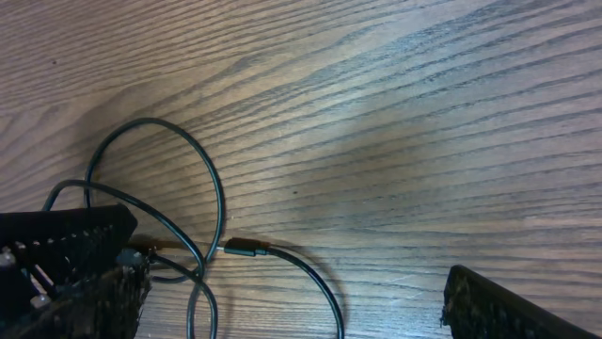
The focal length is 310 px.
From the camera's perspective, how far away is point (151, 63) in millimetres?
221

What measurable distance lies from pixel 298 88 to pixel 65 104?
0.202m

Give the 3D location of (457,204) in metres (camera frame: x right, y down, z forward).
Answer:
(0.092, 0.021, 0.174)

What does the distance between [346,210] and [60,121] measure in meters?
0.248

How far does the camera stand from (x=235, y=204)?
0.710ft

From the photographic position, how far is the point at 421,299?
0.615ft

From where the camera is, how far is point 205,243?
0.228m

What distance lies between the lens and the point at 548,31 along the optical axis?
0.152 meters

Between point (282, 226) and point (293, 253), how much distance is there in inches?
0.79

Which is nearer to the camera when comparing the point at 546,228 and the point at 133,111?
the point at 546,228

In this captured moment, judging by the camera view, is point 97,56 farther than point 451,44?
Yes

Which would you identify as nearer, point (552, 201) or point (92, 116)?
point (552, 201)

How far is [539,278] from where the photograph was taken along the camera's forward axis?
167 mm

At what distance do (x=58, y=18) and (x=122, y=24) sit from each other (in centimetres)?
6.4

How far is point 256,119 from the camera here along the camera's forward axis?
8.01 inches

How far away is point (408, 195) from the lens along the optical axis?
0.596 feet

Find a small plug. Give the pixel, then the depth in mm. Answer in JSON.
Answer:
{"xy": [246, 249], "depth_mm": 214}

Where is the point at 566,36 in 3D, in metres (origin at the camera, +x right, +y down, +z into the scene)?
(0.133, -0.065, 0.150)
